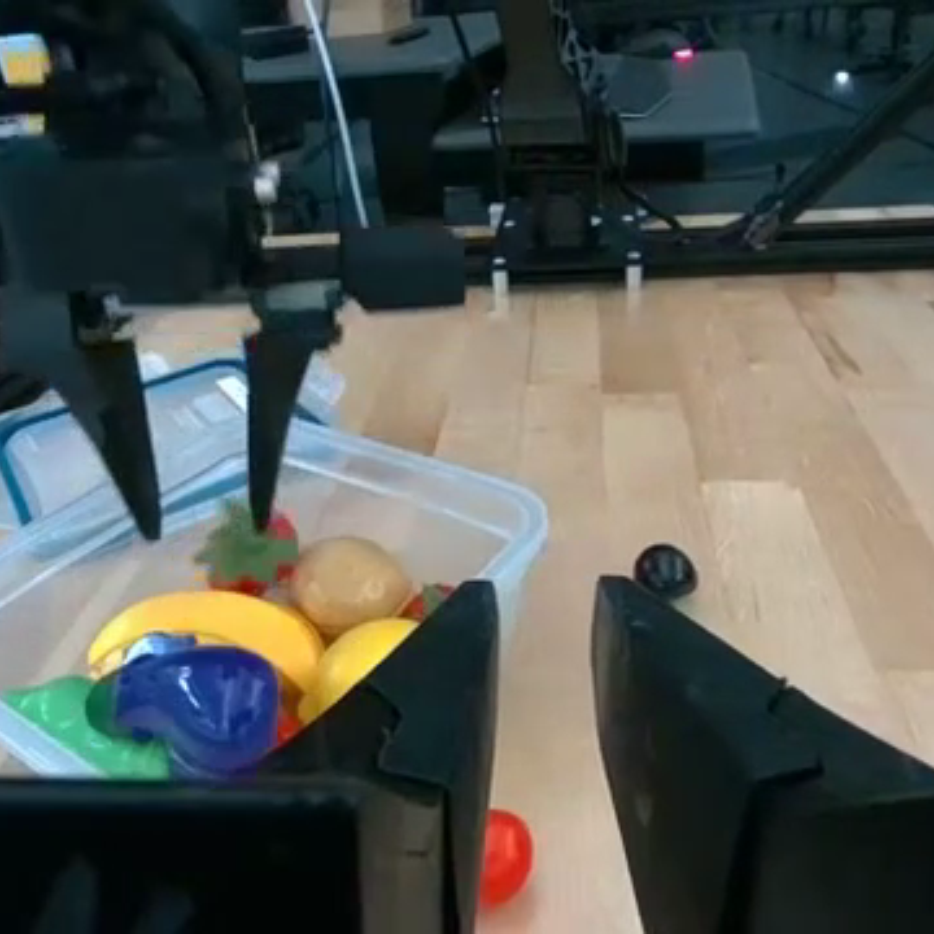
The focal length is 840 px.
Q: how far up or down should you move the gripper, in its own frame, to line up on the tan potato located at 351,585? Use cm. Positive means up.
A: -9
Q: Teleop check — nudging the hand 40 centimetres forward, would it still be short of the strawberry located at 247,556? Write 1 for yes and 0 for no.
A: 0
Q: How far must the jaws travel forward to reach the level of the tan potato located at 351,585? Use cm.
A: 19
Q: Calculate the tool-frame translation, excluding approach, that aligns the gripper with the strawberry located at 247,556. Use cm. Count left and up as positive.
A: [+10, -8]
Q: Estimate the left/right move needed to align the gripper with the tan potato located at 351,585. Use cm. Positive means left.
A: +6
